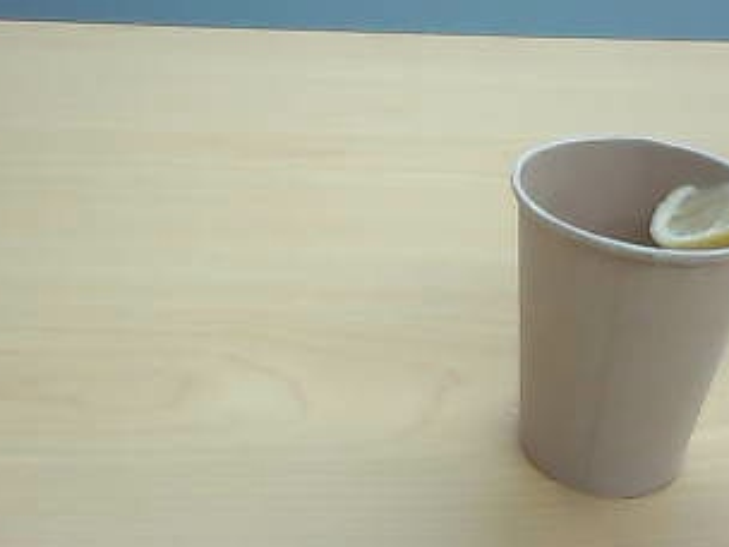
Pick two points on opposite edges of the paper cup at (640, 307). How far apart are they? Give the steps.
True size ≈ 11.1 cm
Edges: (636, 137), (646, 494)
Size in the image = √((646 − 636)² + (494 − 137)²) = 357 px
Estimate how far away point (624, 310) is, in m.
0.295
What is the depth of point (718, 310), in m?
0.301
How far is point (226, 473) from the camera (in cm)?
33.9
